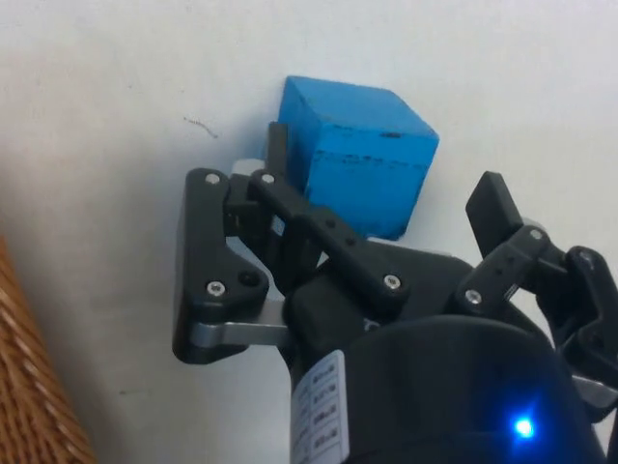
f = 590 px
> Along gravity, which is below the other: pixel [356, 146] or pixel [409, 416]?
Pixel [356, 146].
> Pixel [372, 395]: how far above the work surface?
16.7 cm.
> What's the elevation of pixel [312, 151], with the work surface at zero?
4.7 cm.
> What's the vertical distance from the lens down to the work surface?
23.4 cm.
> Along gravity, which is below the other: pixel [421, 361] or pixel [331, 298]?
Pixel [331, 298].
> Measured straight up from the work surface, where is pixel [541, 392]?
17.4 cm.
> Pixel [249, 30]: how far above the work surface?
0.0 cm.
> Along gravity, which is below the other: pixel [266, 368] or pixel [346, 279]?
Pixel [266, 368].
